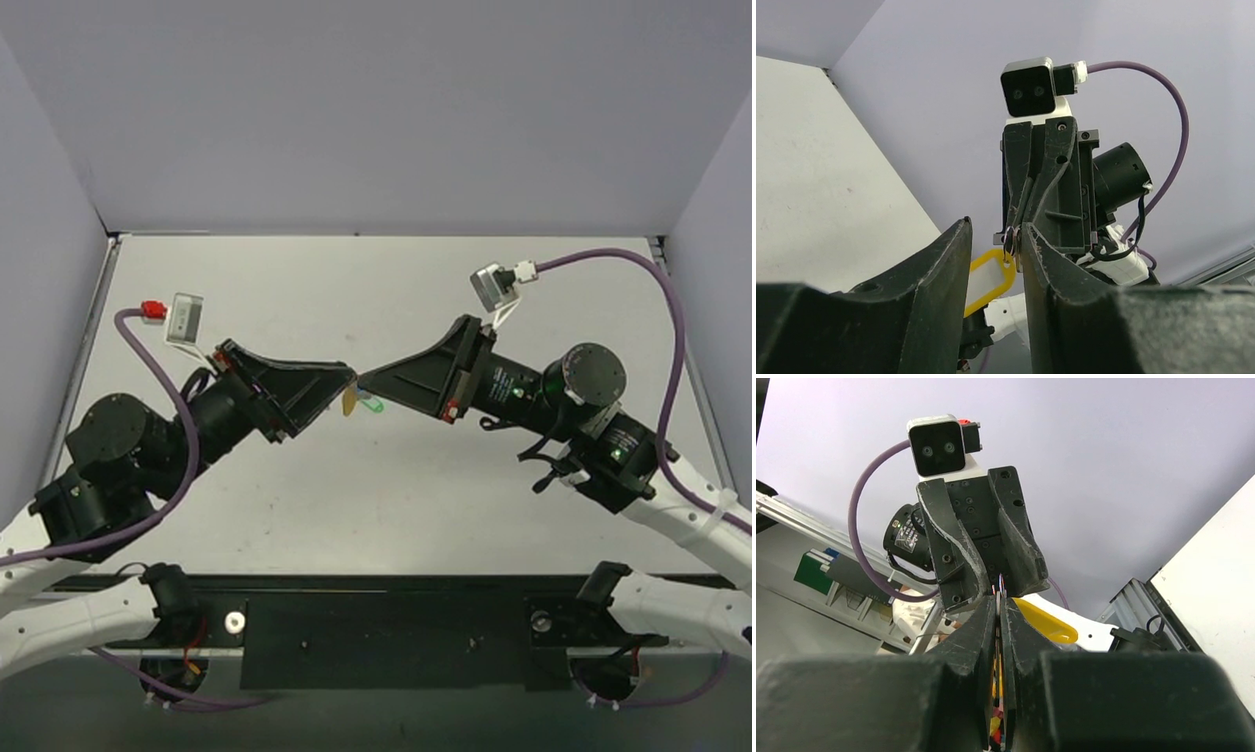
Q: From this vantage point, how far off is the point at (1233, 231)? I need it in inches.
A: 26.6
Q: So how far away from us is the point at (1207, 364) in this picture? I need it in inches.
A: 1.1
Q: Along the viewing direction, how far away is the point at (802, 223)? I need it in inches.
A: 21.8
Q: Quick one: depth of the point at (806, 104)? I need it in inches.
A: 29.1
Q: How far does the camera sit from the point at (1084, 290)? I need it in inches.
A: 2.9
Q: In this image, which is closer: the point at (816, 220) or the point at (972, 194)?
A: point at (816, 220)
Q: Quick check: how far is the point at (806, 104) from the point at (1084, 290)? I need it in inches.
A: 33.8
